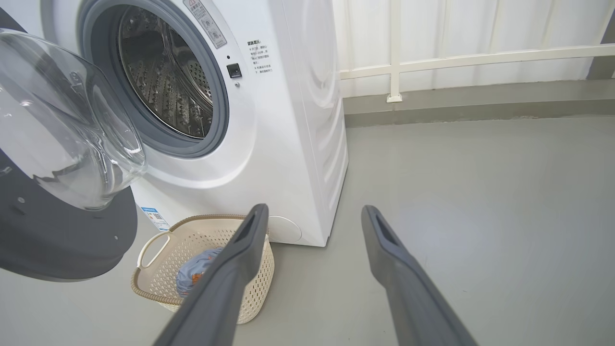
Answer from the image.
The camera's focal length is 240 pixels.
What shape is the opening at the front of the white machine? The opening is round.
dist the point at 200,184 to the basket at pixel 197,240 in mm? 168
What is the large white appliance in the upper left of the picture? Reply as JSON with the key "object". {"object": "washing machine"}
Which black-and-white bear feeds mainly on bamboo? The giant panda
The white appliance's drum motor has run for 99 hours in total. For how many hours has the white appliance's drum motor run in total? 99 hours
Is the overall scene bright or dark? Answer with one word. Bright
